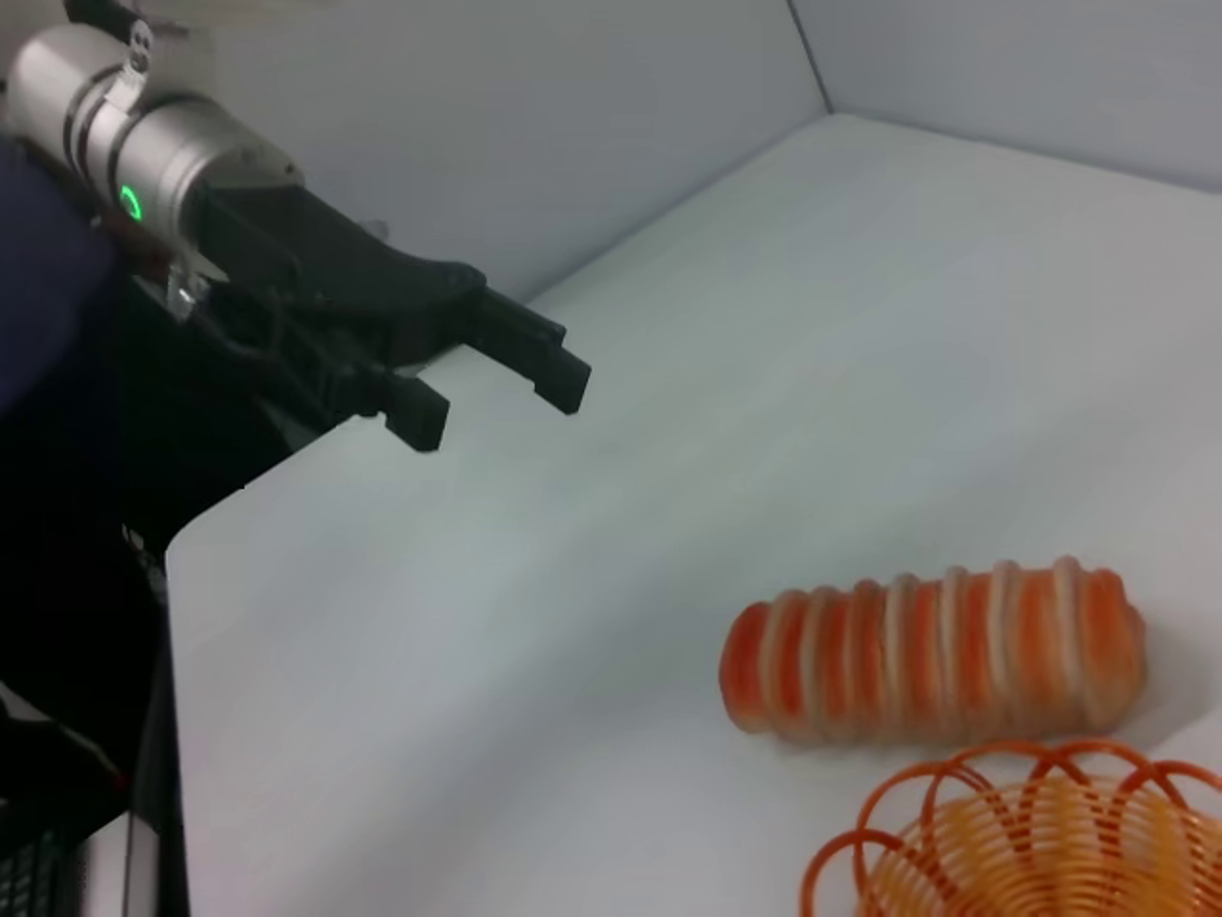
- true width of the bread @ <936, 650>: 2in.
